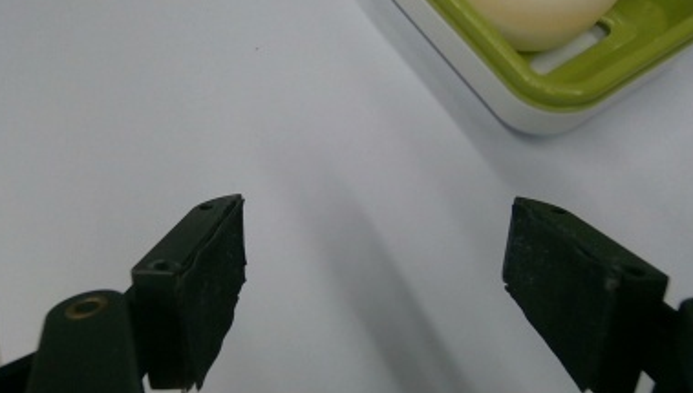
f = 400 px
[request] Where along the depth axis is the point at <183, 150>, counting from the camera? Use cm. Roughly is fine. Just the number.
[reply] 18
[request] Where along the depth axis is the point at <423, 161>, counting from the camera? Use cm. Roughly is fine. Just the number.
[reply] 17
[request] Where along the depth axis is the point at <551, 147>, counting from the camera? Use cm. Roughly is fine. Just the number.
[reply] 17
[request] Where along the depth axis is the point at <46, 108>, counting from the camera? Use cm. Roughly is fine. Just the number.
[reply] 20
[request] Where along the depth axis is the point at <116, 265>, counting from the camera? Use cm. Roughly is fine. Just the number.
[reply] 17
